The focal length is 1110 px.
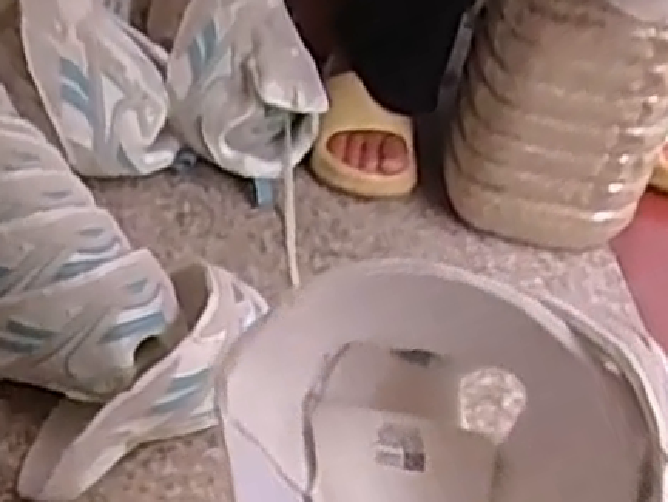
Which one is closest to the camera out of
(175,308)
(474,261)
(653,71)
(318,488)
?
(318,488)

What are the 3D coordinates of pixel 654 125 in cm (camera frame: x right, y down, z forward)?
(26.8, -10.4, 97.4)

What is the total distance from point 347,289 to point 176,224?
0.581 metres

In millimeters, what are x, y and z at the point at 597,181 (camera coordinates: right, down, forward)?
(229, -60, 1005)

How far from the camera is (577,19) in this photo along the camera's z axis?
2.981ft

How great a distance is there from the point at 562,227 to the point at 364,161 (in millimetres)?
194

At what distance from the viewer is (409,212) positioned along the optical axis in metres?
1.081

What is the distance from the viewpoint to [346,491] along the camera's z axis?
0.482 meters

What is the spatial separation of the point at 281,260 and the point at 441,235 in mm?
157

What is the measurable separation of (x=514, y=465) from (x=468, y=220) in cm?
58.0

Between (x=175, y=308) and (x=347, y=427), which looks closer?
(x=347, y=427)

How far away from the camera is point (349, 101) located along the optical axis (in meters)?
1.114

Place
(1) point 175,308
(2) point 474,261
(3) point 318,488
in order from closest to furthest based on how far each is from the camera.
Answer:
(3) point 318,488, (1) point 175,308, (2) point 474,261

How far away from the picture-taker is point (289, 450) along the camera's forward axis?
0.487m

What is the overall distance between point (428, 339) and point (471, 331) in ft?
0.065

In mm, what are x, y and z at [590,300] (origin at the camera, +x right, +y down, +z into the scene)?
(226, 45, 1016)

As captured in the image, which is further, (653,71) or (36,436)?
(653,71)

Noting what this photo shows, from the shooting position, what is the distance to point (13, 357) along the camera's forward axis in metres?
0.786

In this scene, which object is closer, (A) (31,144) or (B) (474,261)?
(A) (31,144)

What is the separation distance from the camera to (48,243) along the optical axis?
2.598 ft

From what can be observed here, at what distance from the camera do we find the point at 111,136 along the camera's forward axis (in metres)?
0.997

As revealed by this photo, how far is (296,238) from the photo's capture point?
3.411 feet

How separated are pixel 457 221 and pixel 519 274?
0.291 feet
